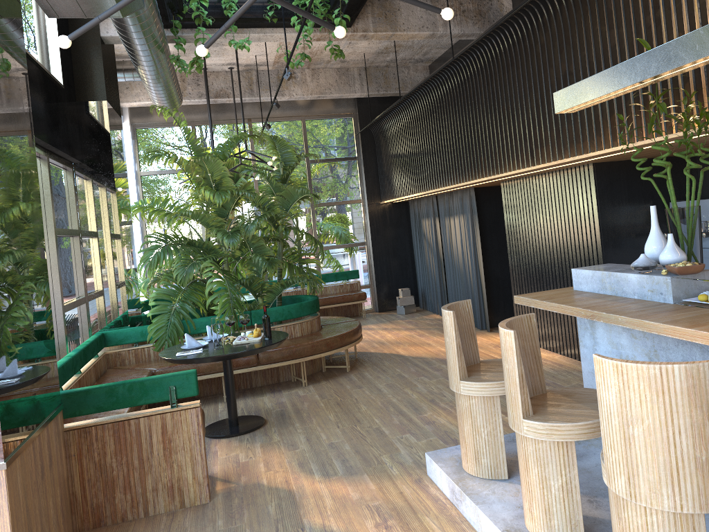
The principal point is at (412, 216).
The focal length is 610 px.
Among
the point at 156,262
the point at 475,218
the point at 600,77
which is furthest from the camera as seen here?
the point at 475,218

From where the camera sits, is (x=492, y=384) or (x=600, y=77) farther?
(x=600, y=77)

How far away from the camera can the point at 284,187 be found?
24.4ft

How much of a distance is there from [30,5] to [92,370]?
131 inches

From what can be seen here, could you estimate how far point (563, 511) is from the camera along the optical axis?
8.95ft

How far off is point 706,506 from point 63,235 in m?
5.71

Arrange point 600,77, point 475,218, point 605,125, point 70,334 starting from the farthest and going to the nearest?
point 475,218 > point 70,334 > point 605,125 > point 600,77

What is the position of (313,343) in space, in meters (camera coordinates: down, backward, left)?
(1.36, -6.63, 1.07)

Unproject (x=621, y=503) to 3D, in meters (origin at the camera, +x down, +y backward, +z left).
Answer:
(1.00, -2.15, -0.73)

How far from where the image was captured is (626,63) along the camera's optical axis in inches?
142

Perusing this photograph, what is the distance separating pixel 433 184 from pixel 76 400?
5.78 meters

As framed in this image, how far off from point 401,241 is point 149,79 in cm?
593

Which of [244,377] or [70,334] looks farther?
[244,377]

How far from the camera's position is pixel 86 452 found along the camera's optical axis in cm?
374

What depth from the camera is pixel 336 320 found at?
796 cm

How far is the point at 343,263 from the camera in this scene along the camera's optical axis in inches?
455

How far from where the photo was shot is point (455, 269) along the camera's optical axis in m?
9.52

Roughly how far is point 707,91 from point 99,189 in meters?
5.84

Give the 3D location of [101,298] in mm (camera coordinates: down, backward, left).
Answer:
(859, -6491, 3290)

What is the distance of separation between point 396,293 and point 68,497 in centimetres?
814

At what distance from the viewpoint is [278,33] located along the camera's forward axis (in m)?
7.15

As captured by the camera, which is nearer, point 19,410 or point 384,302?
point 19,410

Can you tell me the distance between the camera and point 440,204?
999 cm
